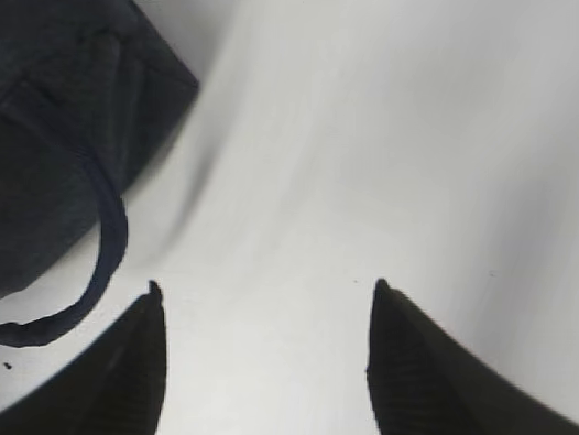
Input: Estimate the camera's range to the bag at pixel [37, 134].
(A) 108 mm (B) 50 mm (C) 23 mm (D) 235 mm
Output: D
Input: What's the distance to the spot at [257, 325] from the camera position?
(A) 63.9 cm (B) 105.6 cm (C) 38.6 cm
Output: C
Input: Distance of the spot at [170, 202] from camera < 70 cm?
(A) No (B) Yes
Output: B
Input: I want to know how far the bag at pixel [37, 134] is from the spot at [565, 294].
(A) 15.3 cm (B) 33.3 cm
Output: B
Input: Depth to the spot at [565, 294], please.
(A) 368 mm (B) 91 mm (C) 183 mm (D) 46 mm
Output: A
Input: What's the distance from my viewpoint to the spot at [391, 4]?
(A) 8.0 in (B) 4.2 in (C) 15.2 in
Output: C
